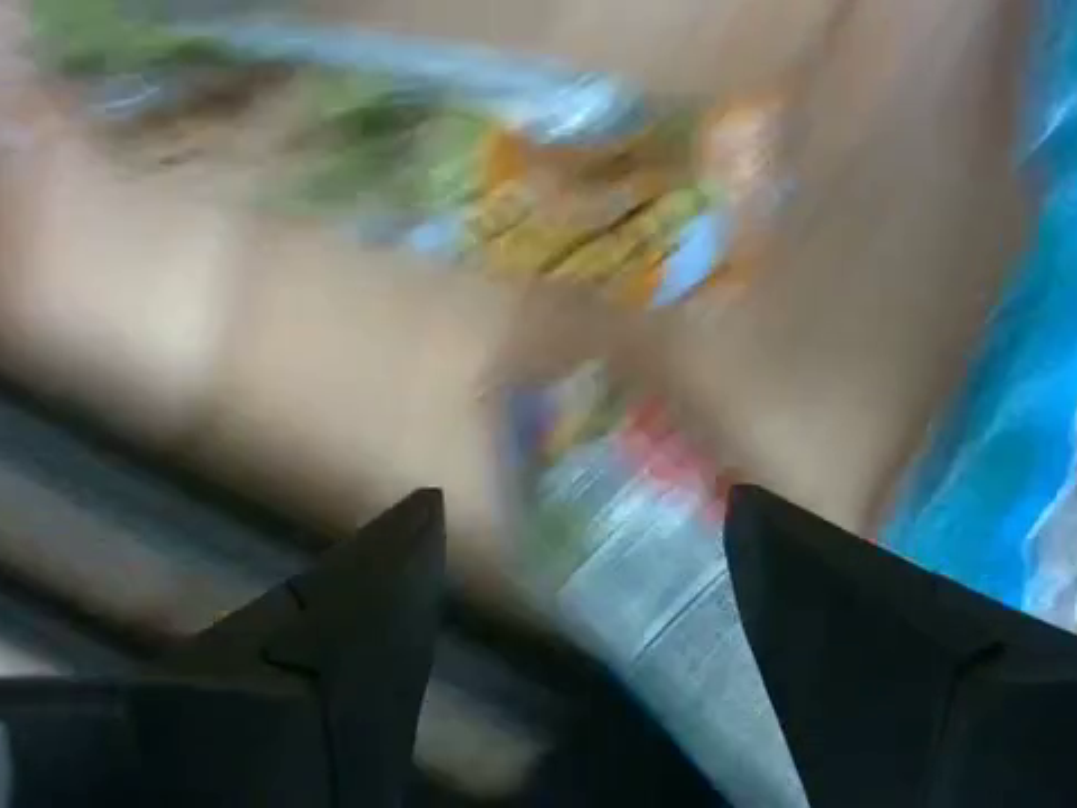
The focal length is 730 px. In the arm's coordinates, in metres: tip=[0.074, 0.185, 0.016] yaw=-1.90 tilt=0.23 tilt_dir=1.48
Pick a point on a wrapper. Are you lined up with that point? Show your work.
Wrapper: at (618, 506)
Going straight down, the gripper lands at: (625, 458)
Offset right in the image ≈ -0.001 m
Offset up in the image ≈ -0.010 m
Image right, in the arm's axes = (cos(yaw), sin(yaw)) = (cos(-1.90), sin(-1.90)) = (-0.323, -0.946)
Image up, in the arm's axes = (-sin(yaw), cos(yaw)) = (0.946, -0.323)
Move = offset right × image right + offset up × image up = -0.001 × (-0.323, -0.946) + (-0.010) × (0.946, -0.323) = (-0.009, 0.004) m
New position = tip + move = (0.074, 0.185) + (-0.009, 0.004) = (0.065, 0.189) m
Length of the move = √((-0.009)² + 0.004²) = 0.010 m
Lined up (within 0.02 m)? 0.010 < 0.02, so yes
